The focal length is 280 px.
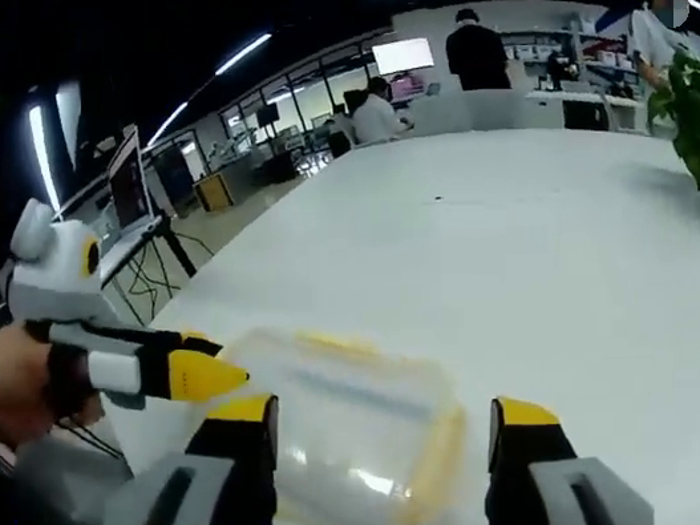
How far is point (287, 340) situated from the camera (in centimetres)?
30.2

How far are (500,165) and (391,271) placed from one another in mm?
403

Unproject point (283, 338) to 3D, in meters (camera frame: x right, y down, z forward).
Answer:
(-0.078, 0.087, 0.309)

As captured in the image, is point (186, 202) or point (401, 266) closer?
point (401, 266)

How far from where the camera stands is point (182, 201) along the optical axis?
4959 mm

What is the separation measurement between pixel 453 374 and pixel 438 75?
4782 mm

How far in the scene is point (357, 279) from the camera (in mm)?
353

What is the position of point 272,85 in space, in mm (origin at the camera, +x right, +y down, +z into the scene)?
(-1665, -3575, 4731)

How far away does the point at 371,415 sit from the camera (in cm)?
19.8

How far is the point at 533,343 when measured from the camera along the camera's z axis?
0.625 feet

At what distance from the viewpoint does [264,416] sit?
97mm

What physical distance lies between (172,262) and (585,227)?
12.732ft

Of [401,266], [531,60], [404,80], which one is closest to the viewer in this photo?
[401,266]

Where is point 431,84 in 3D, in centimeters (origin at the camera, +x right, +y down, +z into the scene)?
(118.6, -279.5, 358.8)

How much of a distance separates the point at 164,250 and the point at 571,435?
4844mm

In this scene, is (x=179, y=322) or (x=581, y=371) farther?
(x=179, y=322)

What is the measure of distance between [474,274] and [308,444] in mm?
239

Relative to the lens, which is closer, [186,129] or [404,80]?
[404,80]

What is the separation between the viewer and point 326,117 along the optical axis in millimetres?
4527

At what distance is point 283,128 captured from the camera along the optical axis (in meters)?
5.06

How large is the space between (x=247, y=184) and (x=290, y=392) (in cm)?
471.5

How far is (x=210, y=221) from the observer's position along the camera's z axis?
4.12 metres

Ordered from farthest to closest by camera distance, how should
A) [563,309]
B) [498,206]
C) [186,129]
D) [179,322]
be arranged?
1. [186,129]
2. [179,322]
3. [498,206]
4. [563,309]
